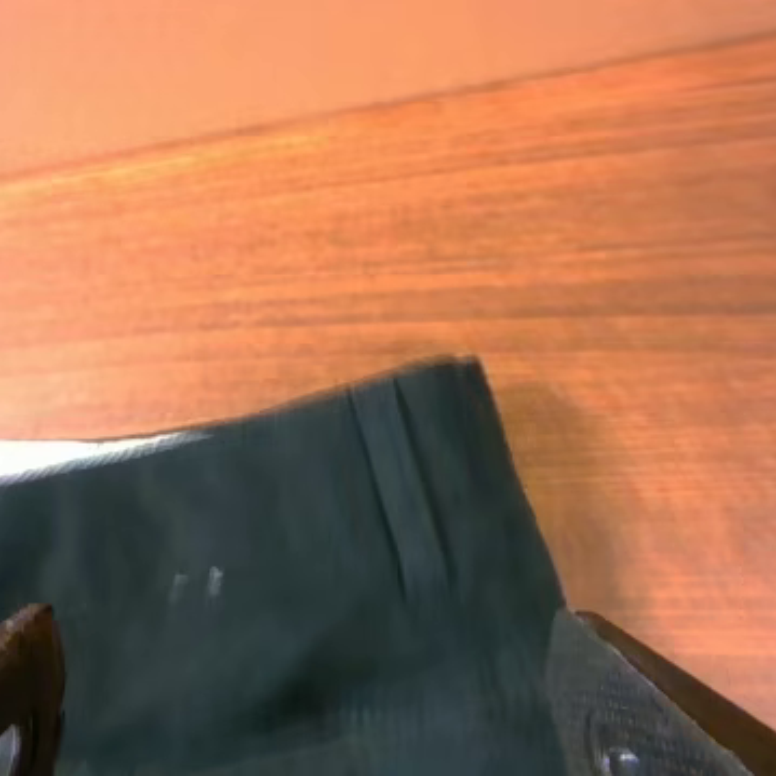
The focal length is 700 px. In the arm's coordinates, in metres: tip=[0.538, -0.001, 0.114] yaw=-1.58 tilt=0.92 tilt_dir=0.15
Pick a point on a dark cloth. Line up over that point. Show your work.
Dark cloth: pixel (292, 573)
Spot straight below the gripper: (408, 697)
Gap right in the picture: about -0.034 m
Gap up in the picture: about 0.036 m
Picture right, in the arm's axes = (cos(yaw), sin(yaw)) = (cos(-1.58), sin(-1.58)) = (-0.009, -1.000)
Picture up, in the arm's axes = (-sin(yaw), cos(yaw)) = (1.000, -0.009)
Move = gap right * picture right + gap up * picture up = -0.034 * (-0.009, -1.000) + 0.036 * (1.000, -0.009) = (0.036, 0.034) m
New position = tip + move = (0.538, -0.001) + (0.036, 0.034) = (0.574, 0.033) m
Distance to move = sqrt(0.036^2 + 0.034^2) = 0.050 m
Lined up before the move (within 0.02 m)? 0.050 >= 0.02, so no
